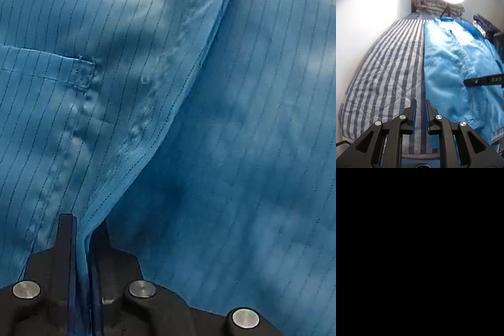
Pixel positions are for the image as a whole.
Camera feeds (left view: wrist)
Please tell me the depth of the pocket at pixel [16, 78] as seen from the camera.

134 millimetres

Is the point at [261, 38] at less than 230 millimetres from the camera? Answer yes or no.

yes

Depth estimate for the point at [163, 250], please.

120 millimetres

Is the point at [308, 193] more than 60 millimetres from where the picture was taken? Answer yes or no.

yes

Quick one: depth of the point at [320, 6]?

114 millimetres

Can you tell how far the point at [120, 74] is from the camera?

129 millimetres

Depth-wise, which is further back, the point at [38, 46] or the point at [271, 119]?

the point at [38, 46]

